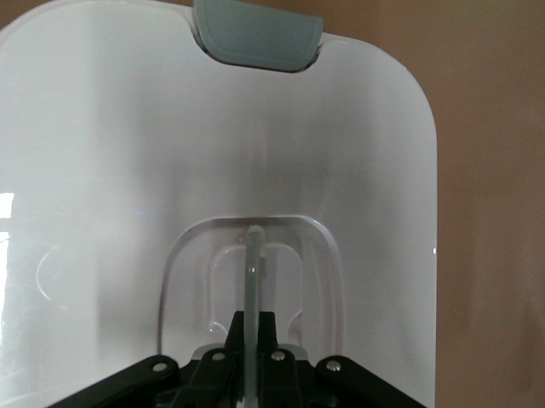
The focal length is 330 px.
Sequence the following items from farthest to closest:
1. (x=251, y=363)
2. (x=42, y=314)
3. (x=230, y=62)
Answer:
1. (x=230, y=62)
2. (x=42, y=314)
3. (x=251, y=363)

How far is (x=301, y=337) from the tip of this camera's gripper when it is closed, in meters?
0.066

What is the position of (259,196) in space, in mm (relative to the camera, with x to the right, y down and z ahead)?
(-10, -7, 214)

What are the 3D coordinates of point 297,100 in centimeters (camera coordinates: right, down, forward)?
(1.5, -7.0, 21.5)

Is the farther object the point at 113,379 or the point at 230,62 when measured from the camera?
the point at 230,62

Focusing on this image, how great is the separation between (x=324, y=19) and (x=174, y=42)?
21.8 cm

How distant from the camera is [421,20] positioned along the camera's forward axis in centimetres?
37.8

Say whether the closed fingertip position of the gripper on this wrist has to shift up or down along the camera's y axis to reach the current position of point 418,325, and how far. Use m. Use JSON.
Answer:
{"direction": "down", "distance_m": 0.021}

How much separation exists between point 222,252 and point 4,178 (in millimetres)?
115

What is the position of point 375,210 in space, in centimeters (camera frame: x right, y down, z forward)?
(6.9, 0.2, 22.8)

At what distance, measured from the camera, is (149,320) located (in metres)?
0.189

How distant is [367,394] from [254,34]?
7.47 inches

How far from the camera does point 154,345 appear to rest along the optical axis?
188 millimetres

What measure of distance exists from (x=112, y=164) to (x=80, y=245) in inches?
1.85

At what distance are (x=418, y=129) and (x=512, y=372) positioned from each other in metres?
0.401

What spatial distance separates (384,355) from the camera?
22.7 cm

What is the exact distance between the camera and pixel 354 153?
0.224m

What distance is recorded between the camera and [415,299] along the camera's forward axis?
23.0 centimetres

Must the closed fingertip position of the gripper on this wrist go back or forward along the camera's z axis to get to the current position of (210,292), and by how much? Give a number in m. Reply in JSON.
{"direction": "forward", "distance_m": 0.035}

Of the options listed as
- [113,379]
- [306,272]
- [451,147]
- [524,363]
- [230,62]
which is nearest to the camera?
[113,379]

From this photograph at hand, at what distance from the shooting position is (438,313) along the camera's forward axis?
391 millimetres

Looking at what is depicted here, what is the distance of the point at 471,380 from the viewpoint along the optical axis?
1.337 feet

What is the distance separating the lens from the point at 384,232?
0.750 feet

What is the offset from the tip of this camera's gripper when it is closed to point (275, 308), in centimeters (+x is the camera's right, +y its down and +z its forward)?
(1.1, 0.3, 4.9)

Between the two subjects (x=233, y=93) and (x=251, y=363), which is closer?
(x=251, y=363)

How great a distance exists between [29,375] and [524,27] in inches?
23.82

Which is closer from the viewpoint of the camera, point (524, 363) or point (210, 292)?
point (210, 292)
